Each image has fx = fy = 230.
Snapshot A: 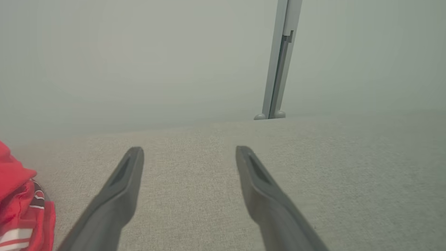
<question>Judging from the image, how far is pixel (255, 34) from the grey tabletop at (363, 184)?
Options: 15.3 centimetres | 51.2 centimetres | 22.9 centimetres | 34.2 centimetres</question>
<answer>51.2 centimetres</answer>
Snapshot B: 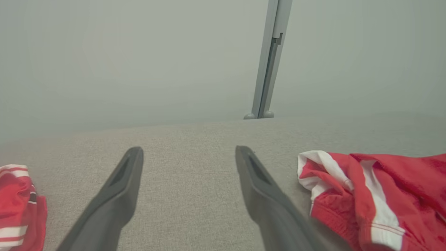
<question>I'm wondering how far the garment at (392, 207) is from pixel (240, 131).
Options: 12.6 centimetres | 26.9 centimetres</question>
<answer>26.9 centimetres</answer>
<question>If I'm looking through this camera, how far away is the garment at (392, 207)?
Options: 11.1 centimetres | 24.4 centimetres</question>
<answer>24.4 centimetres</answer>
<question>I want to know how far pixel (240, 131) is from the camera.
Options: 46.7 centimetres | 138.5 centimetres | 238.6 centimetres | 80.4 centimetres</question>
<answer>46.7 centimetres</answer>
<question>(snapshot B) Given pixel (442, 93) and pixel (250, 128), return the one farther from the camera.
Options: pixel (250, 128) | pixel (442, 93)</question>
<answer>pixel (442, 93)</answer>
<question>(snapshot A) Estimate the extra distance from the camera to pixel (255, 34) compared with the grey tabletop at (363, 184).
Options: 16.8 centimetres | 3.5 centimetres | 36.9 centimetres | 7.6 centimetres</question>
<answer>36.9 centimetres</answer>
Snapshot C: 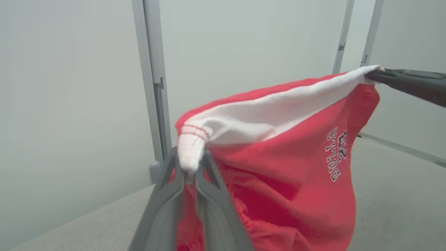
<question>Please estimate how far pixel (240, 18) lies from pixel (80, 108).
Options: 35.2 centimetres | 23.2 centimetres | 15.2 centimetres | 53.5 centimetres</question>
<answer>53.5 centimetres</answer>
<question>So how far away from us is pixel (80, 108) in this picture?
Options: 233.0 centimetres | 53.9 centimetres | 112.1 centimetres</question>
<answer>53.9 centimetres</answer>
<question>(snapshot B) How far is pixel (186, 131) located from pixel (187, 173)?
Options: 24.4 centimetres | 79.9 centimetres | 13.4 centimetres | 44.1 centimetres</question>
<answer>13.4 centimetres</answer>
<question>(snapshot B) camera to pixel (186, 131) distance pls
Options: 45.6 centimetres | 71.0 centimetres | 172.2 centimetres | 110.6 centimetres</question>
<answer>45.6 centimetres</answer>
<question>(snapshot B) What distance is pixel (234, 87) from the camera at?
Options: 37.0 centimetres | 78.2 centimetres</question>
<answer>78.2 centimetres</answer>
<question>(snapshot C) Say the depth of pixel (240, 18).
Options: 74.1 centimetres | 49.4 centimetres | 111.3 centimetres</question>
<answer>74.1 centimetres</answer>
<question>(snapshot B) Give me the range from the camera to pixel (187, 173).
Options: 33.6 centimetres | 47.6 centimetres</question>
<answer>33.6 centimetres</answer>
